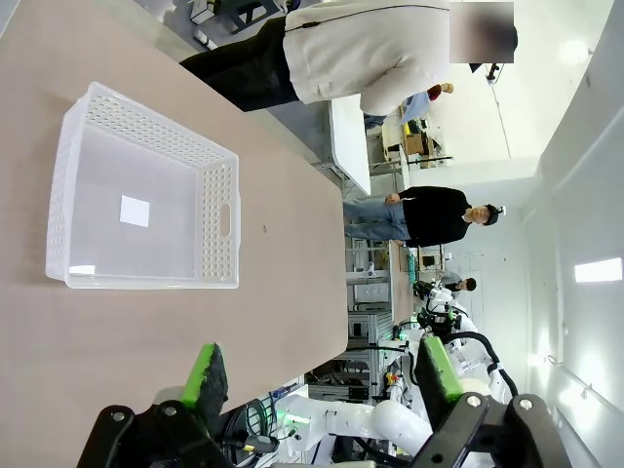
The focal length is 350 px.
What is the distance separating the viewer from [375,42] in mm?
853

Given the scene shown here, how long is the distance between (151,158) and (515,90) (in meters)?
4.719

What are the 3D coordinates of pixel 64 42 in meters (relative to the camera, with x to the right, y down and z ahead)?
(-0.307, -0.245, 0.312)

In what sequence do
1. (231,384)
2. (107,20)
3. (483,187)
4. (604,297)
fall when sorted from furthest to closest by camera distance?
(483,187) > (604,297) > (231,384) > (107,20)

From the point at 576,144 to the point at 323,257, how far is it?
2.756 metres

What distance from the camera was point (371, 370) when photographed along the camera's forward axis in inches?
98.68

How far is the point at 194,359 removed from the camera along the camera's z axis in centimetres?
50.6

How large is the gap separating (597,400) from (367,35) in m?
2.960

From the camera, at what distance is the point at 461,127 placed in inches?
167.91

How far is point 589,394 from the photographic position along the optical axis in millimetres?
2043

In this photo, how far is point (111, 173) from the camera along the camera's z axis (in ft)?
1.305

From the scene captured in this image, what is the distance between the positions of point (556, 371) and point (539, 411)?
4026 mm

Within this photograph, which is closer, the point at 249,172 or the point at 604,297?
the point at 249,172

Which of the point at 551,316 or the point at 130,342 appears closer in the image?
the point at 130,342

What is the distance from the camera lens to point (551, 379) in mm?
3015

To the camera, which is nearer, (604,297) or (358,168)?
(358,168)

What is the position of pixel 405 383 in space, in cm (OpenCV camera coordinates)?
(77.5, 119.6, 269.3)

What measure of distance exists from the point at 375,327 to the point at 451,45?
214.5 cm

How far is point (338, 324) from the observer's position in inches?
44.68

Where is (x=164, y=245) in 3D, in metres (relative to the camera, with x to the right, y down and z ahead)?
(-0.213, 0.009, 0.482)

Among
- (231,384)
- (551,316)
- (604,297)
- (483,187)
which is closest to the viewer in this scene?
(231,384)

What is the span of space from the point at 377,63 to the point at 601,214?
2.375 meters

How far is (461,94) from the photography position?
4.193 m
